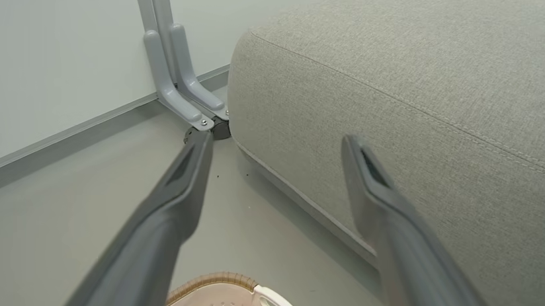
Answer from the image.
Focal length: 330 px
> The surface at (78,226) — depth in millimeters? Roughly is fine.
That's 606 millimetres.
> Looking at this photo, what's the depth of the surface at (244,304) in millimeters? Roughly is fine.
It's about 392 millimetres away.
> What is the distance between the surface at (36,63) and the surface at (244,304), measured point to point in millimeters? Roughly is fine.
580 millimetres or so.
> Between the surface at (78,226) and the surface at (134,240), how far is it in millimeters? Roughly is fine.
Looks like 647 millimetres.
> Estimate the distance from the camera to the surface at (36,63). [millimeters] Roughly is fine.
Roughly 587 millimetres from the viewpoint.
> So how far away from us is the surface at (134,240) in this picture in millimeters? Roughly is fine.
About 67 millimetres.
